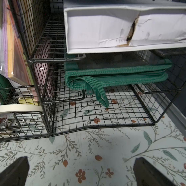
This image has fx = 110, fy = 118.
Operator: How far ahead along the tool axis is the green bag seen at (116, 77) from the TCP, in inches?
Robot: 4.2 inches
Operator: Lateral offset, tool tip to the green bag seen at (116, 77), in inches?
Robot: right 2.0 inches
